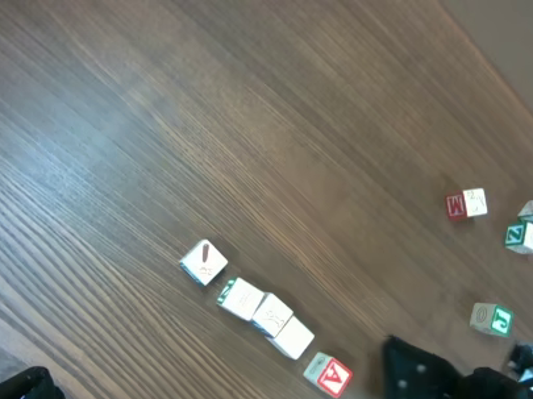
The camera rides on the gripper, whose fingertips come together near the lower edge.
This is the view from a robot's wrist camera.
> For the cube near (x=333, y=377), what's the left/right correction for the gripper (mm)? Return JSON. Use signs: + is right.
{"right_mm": 66}
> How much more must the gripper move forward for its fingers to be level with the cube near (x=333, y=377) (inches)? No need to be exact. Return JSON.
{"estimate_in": 9}
